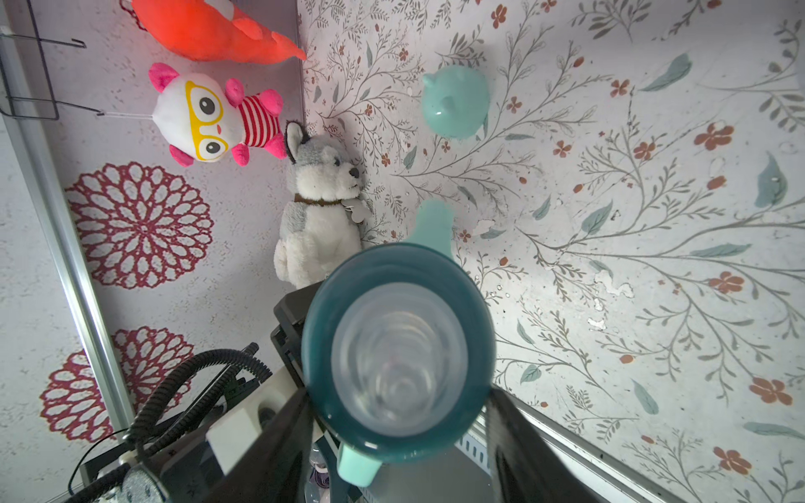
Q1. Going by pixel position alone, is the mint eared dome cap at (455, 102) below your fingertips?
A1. No

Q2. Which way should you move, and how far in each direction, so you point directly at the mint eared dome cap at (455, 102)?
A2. Right: 2.0 in, up: 3.3 in

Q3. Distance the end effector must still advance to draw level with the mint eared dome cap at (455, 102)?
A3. 9.5 in

